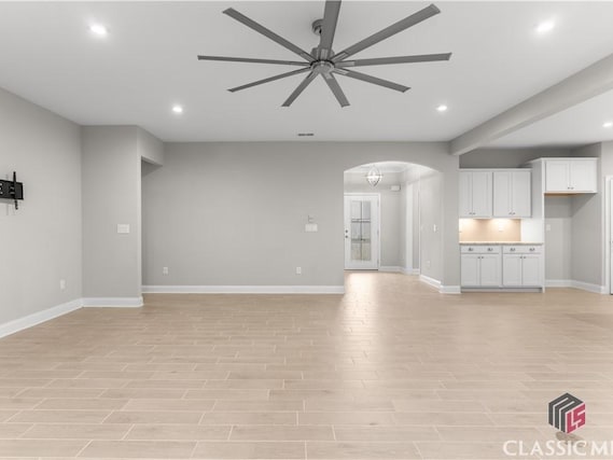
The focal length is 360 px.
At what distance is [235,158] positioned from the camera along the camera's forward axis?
21.7 feet

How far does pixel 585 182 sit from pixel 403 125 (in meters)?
4.02

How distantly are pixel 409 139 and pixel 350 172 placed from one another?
11.6 ft

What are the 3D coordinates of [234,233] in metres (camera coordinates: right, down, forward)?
(-1.35, 0.06, 6.62)

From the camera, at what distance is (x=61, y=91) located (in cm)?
403

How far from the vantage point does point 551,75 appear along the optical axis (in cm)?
382

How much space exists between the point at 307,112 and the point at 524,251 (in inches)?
195

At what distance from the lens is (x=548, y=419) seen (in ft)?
7.67

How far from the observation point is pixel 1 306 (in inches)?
152

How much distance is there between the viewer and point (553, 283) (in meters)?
7.60

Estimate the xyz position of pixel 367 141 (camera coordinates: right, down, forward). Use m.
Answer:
(1.12, -1.63, 6.66)

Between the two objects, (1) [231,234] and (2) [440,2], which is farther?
(1) [231,234]

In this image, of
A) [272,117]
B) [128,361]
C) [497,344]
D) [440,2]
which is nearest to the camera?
[440,2]

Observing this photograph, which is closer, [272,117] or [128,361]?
[128,361]

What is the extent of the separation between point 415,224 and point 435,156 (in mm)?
2960

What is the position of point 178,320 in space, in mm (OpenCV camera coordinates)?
(-1695, 1193, 4668)

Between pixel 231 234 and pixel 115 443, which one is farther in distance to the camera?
pixel 231 234

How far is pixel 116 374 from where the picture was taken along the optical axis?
2.93m

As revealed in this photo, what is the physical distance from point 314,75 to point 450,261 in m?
5.10

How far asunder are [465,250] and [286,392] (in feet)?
17.5

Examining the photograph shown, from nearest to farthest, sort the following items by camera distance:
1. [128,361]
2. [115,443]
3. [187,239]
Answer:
[115,443]
[128,361]
[187,239]

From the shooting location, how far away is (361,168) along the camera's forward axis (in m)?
9.62

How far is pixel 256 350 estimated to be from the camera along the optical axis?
3.56 metres
